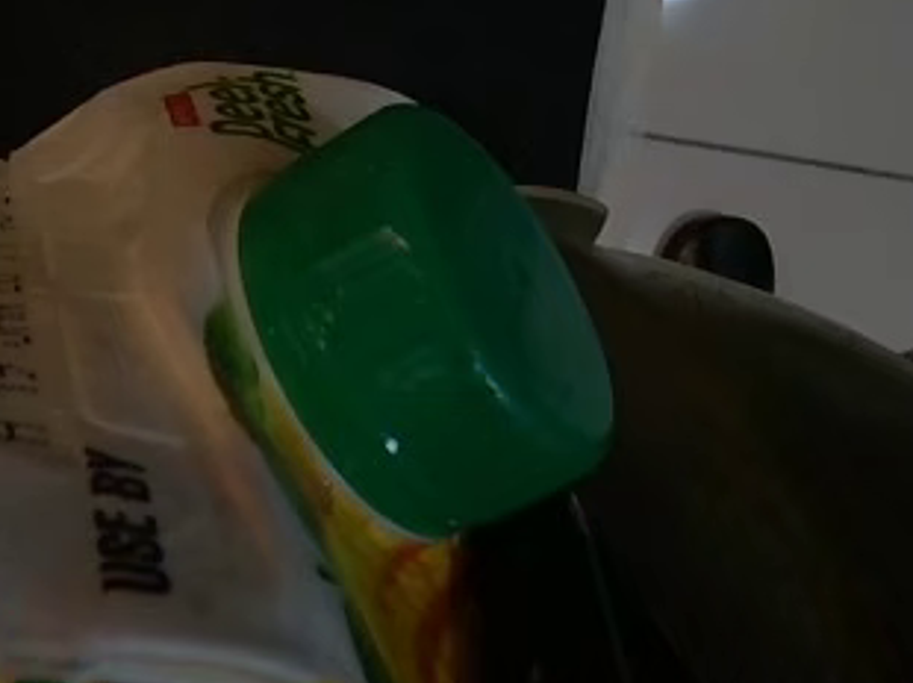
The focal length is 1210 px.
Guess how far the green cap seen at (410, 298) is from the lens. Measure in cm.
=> Approximately 7 cm.
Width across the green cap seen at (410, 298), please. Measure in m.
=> Somewhere near 0.02 m.
